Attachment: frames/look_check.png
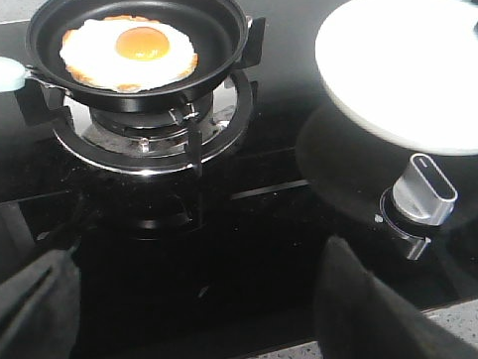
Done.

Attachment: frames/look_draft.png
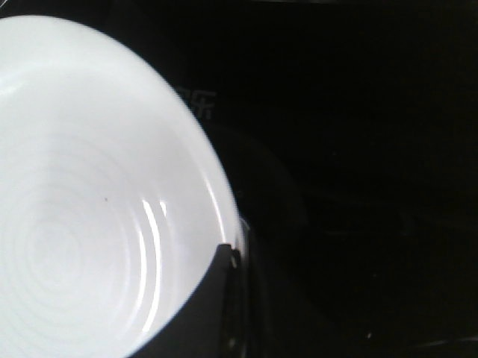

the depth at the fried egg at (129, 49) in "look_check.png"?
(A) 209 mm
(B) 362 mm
(B) 362 mm

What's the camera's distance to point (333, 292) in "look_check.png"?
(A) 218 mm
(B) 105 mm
(B) 105 mm

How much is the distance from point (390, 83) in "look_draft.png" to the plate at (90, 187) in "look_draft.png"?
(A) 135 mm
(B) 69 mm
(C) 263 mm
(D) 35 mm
(A) 135 mm

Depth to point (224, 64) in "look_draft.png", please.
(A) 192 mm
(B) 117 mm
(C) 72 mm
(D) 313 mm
(A) 192 mm

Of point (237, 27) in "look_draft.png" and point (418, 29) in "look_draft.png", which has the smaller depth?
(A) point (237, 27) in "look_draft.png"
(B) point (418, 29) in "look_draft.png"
(B) point (418, 29) in "look_draft.png"

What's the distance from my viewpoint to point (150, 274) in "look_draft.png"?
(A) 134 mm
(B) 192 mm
(A) 134 mm

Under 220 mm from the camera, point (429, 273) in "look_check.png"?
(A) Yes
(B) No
(B) No

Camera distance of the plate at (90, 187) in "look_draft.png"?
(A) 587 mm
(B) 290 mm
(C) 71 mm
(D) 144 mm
(D) 144 mm

